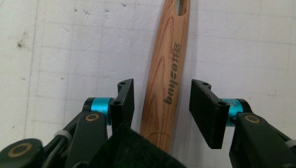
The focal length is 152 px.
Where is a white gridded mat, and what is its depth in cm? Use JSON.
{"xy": [63, 52], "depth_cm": 11.8}
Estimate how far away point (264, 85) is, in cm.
11.2
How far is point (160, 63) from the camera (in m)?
0.105
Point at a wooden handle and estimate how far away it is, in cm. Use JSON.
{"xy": [167, 75], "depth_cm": 10.4}
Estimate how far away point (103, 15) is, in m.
0.117
